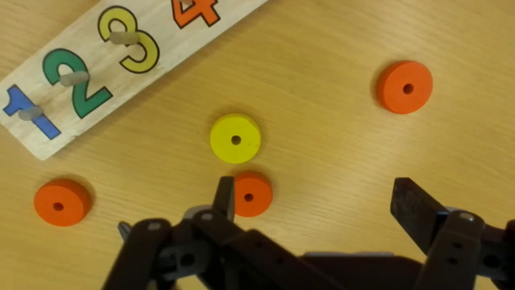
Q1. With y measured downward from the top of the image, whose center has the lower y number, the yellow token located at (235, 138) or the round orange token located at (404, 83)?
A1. The round orange token.

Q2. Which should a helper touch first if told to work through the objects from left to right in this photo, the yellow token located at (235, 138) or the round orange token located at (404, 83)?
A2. The yellow token.

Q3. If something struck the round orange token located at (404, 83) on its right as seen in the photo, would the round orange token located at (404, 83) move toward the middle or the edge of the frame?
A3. The middle.

